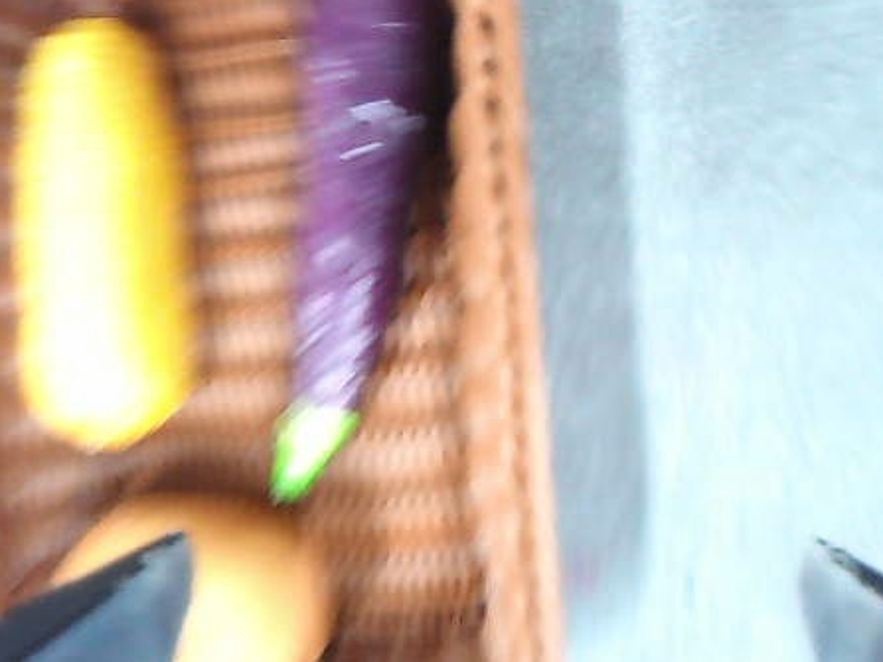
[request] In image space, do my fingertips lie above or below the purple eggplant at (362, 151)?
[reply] Below.
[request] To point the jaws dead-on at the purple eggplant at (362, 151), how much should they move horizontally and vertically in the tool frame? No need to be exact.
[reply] Left 4 cm / up 4 cm.
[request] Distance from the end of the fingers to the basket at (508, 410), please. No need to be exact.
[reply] Roughly 11 cm.
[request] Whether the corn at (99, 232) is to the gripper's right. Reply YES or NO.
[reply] NO.
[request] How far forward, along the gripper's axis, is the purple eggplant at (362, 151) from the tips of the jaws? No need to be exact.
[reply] Roughly 15 cm.
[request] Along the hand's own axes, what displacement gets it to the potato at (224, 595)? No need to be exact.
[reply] Left 9 cm / down 8 cm / forward 11 cm.
